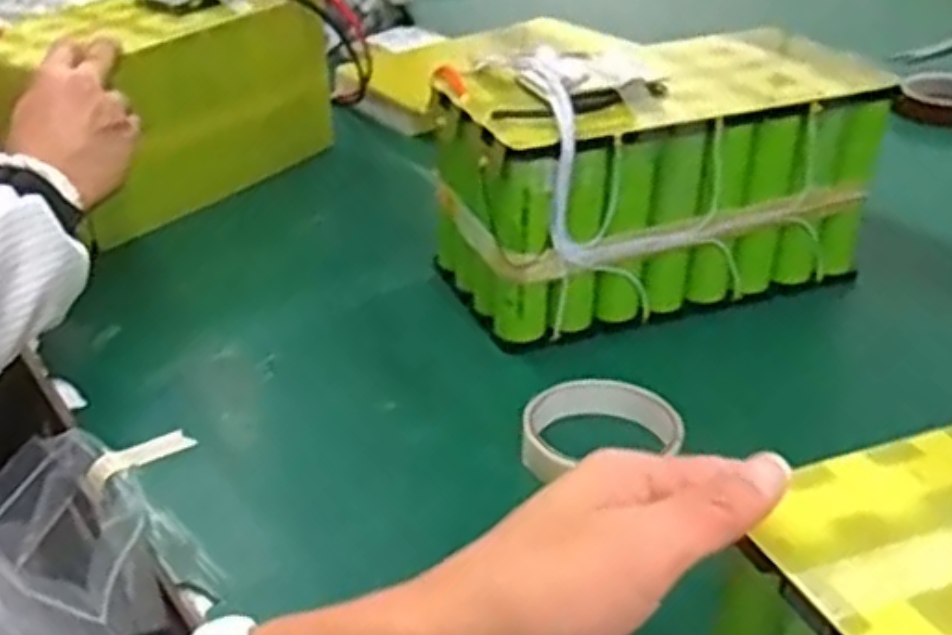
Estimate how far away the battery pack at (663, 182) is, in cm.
72.0
